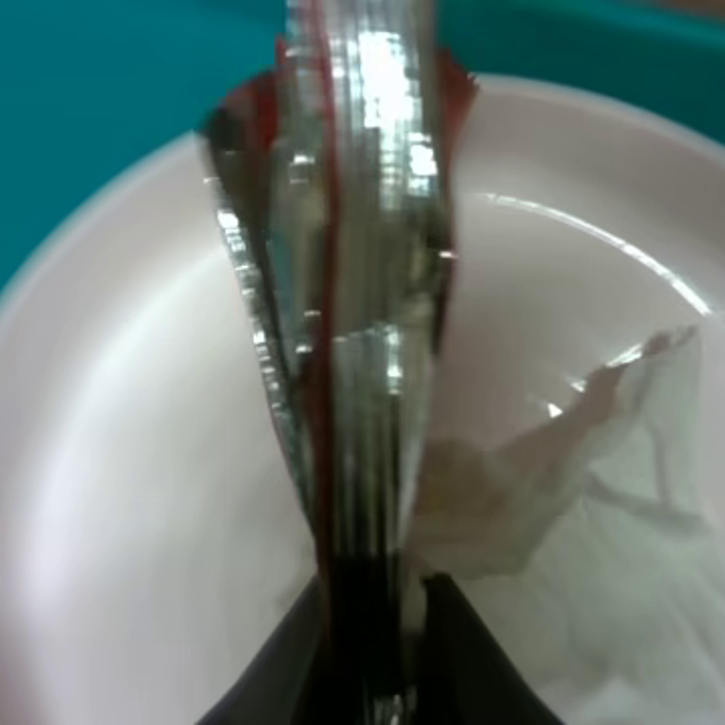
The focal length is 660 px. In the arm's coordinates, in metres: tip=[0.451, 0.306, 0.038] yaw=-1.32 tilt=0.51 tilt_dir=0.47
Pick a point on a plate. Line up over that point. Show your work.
Plate: at (101, 564)
Going straight down, the gripper lands at: (399, 553)
Error right in the picture ≈ -0.061 m
Error up in the picture ≈ -0.005 m
Picture right, in the arm's axes = (cos(yaw), sin(yaw)) = (cos(-1.32), sin(-1.32)) = (0.248, -0.969)
Picture up, in the arm's axes = (-sin(yaw), cos(yaw)) = (0.969, 0.248)
Move = error right * picture right + error up * picture up = -0.061 * (0.248, -0.969) + (-0.005) * (0.969, 0.248) = (-0.020, 0.058) m
Target = tip + move = (0.451, 0.306) + (-0.020, 0.058) = (0.431, 0.364) m
Length of the move = sqrt((-0.020)^2 + 0.058^2) = 0.061 m
Lined up before the move (within 0.02 m)? 0.061 >= 0.02, so no
